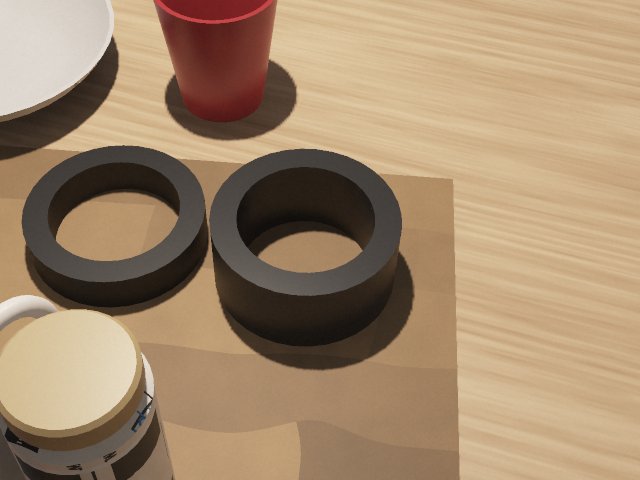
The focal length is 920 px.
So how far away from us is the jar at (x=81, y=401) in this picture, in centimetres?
34.3 cm.
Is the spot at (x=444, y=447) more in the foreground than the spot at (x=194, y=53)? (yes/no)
Yes.
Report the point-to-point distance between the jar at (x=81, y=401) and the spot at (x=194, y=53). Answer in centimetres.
28.2 cm.
